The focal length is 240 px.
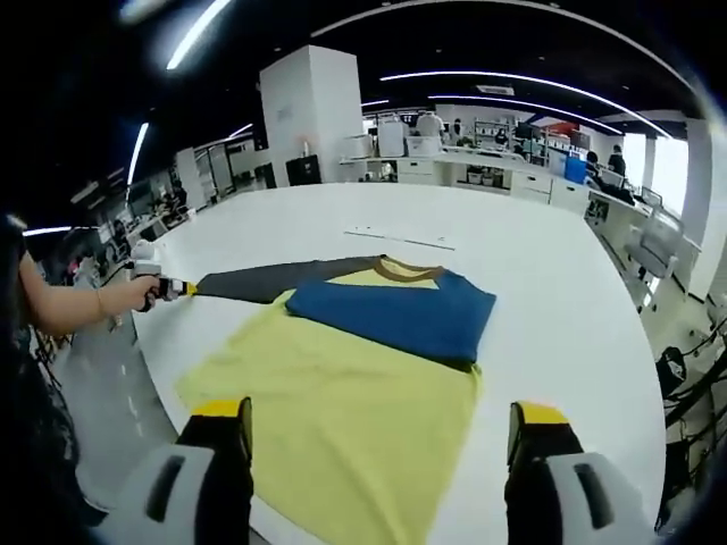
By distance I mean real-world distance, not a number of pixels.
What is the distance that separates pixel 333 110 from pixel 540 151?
15.129 feet

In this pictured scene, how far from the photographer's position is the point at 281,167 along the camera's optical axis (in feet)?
8.891

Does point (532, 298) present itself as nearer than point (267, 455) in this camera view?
No

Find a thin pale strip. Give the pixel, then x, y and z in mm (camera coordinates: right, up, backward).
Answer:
[403, 240], at (67, 121, -557)

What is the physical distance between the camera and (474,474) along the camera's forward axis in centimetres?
15.9

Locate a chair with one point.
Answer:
[656, 256]

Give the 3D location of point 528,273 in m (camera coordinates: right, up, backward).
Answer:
(0.303, 0.036, -0.405)

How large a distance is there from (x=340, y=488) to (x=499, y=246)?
54.0 centimetres

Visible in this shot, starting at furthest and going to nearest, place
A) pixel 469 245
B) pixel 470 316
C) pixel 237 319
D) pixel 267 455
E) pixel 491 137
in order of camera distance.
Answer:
pixel 491 137, pixel 469 245, pixel 237 319, pixel 470 316, pixel 267 455

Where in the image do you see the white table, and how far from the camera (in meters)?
[557, 307], 0.318 meters

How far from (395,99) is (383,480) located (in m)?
7.390

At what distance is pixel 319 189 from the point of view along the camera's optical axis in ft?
3.942

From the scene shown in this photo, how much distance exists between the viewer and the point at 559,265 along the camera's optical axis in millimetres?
415

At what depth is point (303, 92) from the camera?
6.528 ft

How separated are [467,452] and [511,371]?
0.378 feet

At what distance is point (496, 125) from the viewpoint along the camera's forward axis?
183.93 inches

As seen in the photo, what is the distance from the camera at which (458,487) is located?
15.1cm

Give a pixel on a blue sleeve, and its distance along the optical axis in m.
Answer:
[398, 318], 0.337 m

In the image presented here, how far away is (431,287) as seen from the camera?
0.388 metres

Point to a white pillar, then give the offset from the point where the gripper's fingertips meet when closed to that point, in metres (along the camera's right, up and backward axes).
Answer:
(307, 114), offset (-0.806, 2.126, -2.025)

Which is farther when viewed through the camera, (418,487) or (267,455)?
(267,455)

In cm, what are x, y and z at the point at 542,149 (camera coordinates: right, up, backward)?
(378.5, 322.7, -373.6)
